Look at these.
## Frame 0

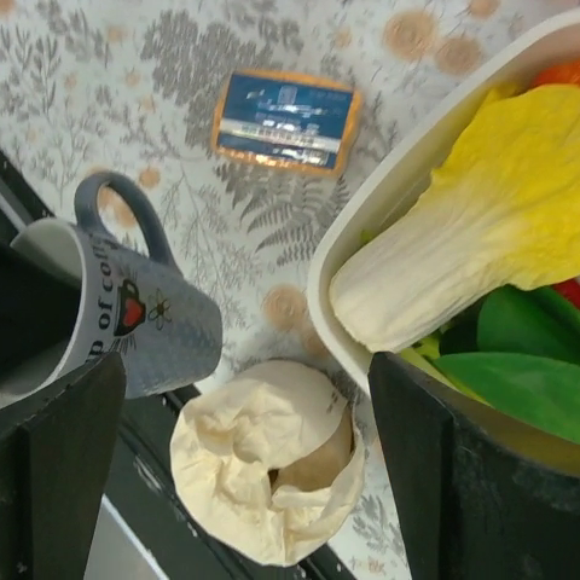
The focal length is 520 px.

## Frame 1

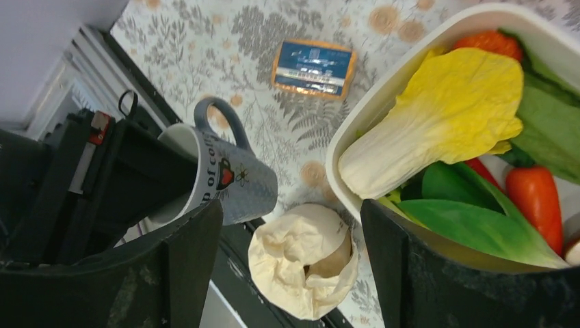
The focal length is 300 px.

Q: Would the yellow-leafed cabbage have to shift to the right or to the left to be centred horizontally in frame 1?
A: Left
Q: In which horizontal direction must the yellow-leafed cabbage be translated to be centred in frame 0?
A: Left
